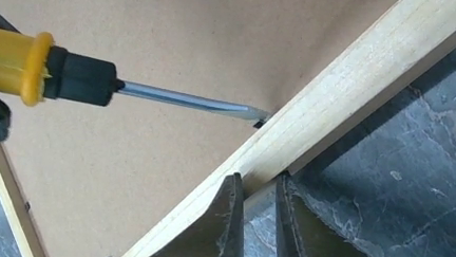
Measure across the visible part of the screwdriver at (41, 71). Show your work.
Real span ≈ 1.8 cm
Endpoints: (34, 105), (50, 34)
Span in pixels = √((50 - 34)² + (105 - 34)²) = 73 px
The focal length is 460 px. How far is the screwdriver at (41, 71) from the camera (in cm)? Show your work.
Distance from the camera = focal length × real span / span in pixels = 460 × 1.8 / 73 = 11.3 cm
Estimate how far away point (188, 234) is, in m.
0.094
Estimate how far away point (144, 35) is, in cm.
18.5
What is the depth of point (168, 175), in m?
0.186
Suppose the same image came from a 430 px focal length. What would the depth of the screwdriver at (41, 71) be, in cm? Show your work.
Distance from the camera = focal length × real span / span in pixels = 430 × 1.8 / 73 = 10.6 cm
